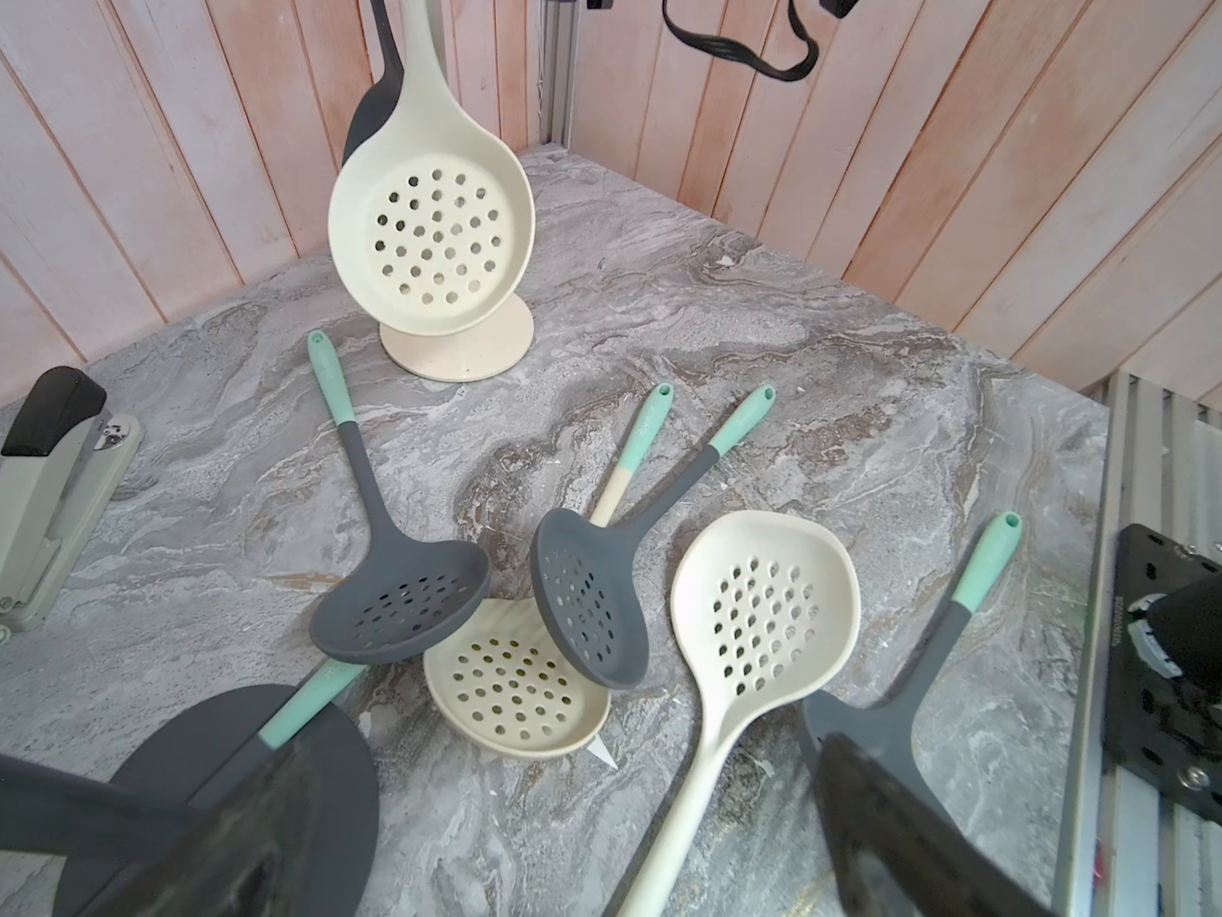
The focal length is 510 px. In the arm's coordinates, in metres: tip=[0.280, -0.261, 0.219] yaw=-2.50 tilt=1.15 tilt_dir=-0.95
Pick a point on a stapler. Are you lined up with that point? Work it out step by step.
Stapler: at (21, 549)
Where the gripper would land if it went straight down: (540, 856)
Offset right in the image ≈ -0.299 m
Offset up in the image ≈ 0.128 m
Image right, in the arm's axes = (cos(yaw), sin(yaw)) = (cos(-2.50), sin(-2.50)) = (-0.801, -0.598)
Image up, in the arm's axes = (-sin(yaw), cos(yaw)) = (0.598, -0.801)
Move = offset right × image right + offset up × image up = -0.299 × (-0.801, -0.598) + 0.128 × (0.598, -0.801) = (0.316, 0.076) m
Goal = tip + move = (0.280, -0.261) + (0.316, 0.076) = (0.596, -0.185) m
Length of the move = √(0.316² + 0.076²) = 0.325 m
Lined up (within 0.02 m)? 0.325 ≥ 0.02, so no
